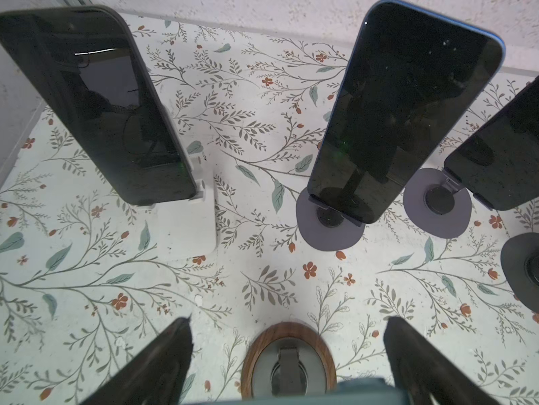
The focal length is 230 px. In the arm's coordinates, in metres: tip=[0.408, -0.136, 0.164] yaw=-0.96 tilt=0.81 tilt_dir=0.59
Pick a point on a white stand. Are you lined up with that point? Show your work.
White stand: at (194, 227)
Spot straight below the gripper: (292, 302)
Gap right in the image ≈ -0.109 m
Gap up in the image ≈ 0.074 m
Image right, in the arm's axes = (cos(yaw), sin(yaw)) = (cos(-0.96), sin(-0.96)) = (0.574, -0.819)
Image up, in the arm's axes = (-sin(yaw), cos(yaw)) = (0.819, 0.574)
Move = gap right × image right + gap up × image up = -0.109 × (0.574, -0.819) + 0.074 × (0.819, 0.574) = (-0.002, 0.132) m
Target = tip + move = (0.408, -0.136) + (-0.002, 0.132) = (0.406, -0.004) m
Length of the move = √((-0.002)² + 0.132²) = 0.132 m
Lined up (within 0.02 m)? 0.132 ≥ 0.02, so no
